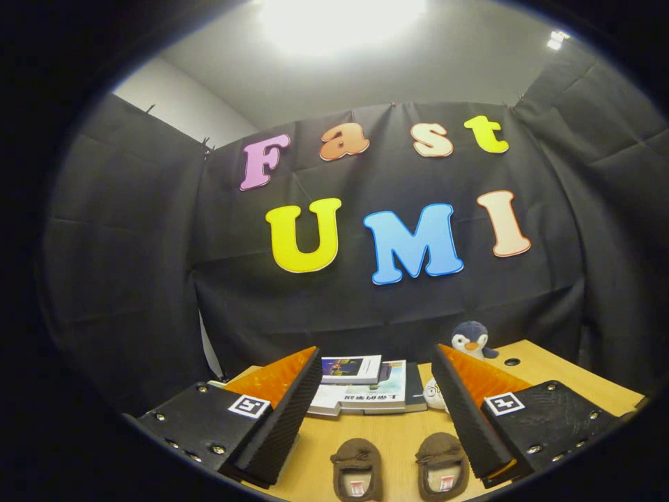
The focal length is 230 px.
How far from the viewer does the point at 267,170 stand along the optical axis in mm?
1069

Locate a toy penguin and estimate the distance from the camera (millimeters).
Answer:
(472, 339), 470 millimeters

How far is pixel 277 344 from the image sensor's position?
0.92m

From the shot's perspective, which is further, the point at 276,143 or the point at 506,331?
the point at 276,143

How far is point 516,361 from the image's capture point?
0.47 m

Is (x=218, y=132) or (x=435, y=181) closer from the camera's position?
(x=435, y=181)

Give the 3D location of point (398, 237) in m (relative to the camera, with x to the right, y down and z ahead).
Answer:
(0.245, -0.061, 0.852)

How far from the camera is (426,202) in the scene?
839 millimetres

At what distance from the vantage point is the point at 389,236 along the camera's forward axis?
0.86 meters

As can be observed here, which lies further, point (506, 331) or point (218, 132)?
point (218, 132)

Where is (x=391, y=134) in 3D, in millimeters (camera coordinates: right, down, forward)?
(238, -637, 926)

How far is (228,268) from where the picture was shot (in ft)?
3.36

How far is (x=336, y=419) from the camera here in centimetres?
44.0

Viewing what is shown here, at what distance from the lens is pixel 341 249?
913 mm

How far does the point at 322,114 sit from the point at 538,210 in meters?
1.22

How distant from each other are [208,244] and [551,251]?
158.4 centimetres

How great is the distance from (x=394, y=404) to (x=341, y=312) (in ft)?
1.65

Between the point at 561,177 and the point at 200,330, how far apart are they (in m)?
1.95
